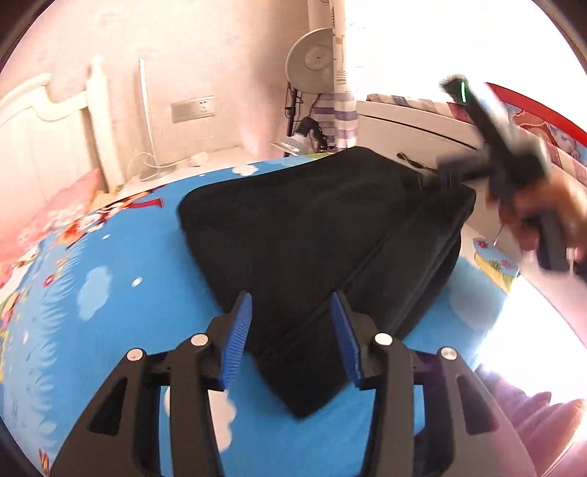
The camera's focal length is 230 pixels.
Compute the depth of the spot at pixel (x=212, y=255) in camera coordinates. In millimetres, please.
218 millimetres.
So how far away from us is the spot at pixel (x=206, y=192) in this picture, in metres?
0.276 metres.
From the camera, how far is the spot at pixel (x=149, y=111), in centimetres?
63.1 centimetres.
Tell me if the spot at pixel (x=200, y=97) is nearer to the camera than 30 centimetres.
No.
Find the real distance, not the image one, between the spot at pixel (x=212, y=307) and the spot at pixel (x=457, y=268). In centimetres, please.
30.2 centimetres.
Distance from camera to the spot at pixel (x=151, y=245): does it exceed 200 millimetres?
Yes.
